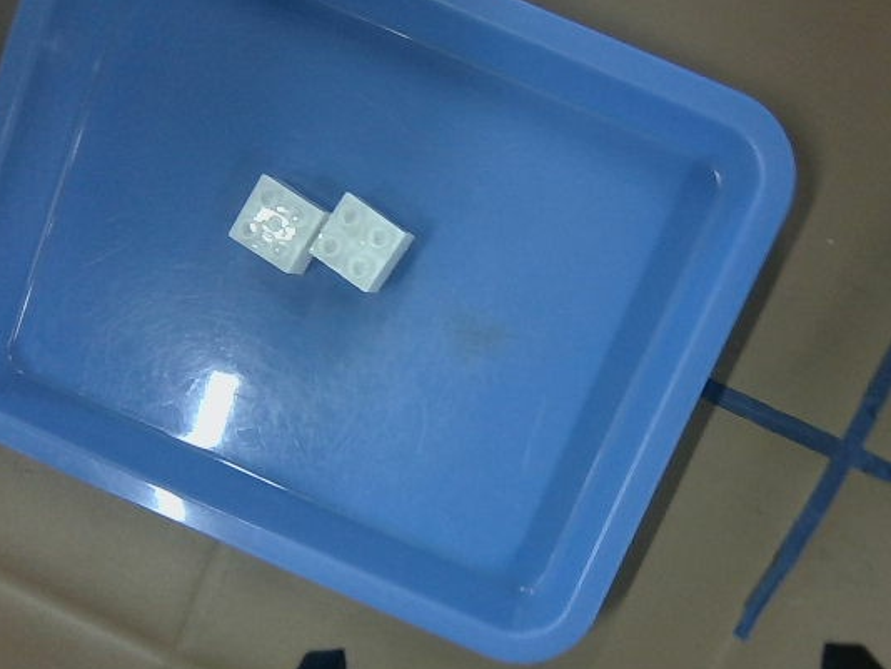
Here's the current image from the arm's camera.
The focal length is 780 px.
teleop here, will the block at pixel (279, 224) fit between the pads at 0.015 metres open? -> No
